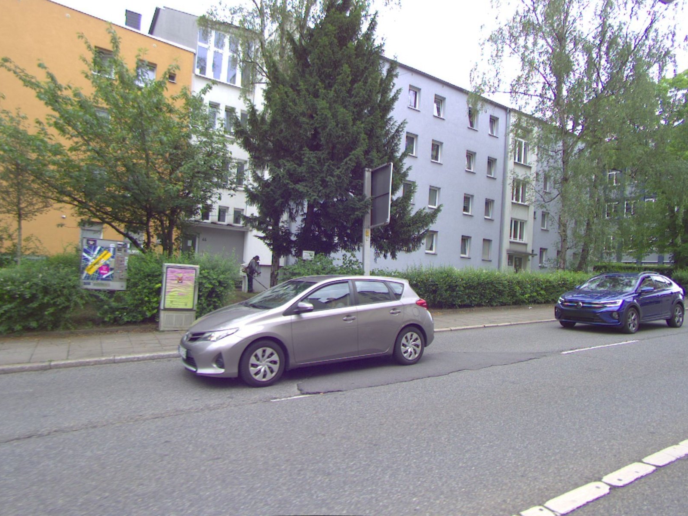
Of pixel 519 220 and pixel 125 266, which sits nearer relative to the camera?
pixel 125 266

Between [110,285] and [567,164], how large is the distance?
1878 cm

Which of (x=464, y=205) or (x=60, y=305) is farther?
(x=464, y=205)

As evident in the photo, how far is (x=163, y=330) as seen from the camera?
877 centimetres

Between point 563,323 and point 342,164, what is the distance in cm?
747

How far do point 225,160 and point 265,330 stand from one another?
25.0 ft

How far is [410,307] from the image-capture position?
721 cm

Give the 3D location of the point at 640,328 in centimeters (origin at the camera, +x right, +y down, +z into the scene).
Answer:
(752, 172, 1115)

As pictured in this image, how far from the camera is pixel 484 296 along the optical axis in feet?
51.0

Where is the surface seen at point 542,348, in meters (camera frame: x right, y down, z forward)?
(3.77, 1.67, 8.28)

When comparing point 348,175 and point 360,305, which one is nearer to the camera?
point 360,305

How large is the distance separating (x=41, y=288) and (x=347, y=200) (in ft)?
24.1

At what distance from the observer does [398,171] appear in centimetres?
1439

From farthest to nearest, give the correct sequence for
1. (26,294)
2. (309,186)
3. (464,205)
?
(464,205)
(309,186)
(26,294)

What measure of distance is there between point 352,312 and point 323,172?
574 centimetres

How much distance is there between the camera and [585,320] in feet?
42.0

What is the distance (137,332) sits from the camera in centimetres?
853

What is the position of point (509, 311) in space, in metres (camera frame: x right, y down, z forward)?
(5.40, 1.68, 14.13)

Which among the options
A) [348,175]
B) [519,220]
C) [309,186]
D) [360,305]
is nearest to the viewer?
[360,305]

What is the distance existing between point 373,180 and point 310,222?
4.19 meters

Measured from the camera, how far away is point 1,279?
24.7 feet

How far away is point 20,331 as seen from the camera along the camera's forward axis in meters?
7.82

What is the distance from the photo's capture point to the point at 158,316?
8985 millimetres
